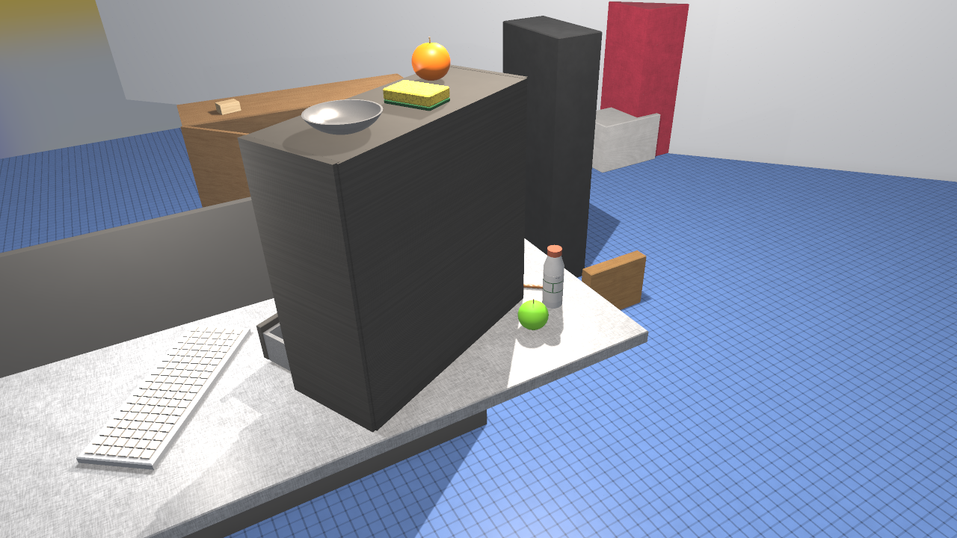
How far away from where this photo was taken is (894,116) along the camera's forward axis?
381.7cm

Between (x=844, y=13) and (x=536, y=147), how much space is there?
7.329 ft

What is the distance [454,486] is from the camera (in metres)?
2.03

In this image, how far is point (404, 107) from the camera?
3.358 feet

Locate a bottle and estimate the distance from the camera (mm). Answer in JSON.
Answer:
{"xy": [553, 278], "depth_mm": 1326}

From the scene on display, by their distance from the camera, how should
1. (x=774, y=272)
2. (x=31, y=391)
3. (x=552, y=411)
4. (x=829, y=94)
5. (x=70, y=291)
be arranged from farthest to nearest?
(x=829, y=94) > (x=774, y=272) > (x=552, y=411) > (x=70, y=291) > (x=31, y=391)

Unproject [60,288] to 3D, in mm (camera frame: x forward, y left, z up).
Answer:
(1358, 882, -42)

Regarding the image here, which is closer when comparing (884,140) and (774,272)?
(774,272)

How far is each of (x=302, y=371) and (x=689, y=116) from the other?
3.71 m

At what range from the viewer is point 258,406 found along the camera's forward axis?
1133 millimetres

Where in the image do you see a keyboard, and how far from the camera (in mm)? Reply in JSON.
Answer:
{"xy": [165, 399], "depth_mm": 1128}

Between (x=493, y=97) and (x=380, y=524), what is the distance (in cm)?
138.2

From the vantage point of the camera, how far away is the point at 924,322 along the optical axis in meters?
2.71

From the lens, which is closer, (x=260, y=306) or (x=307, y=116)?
(x=307, y=116)

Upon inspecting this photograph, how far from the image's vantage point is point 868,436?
2.17 metres

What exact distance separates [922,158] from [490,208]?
3.83 meters

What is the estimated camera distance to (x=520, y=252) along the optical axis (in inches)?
52.28

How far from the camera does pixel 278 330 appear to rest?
1208 mm

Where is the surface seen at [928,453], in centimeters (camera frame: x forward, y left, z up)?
(210.3, -147.2, -60.4)
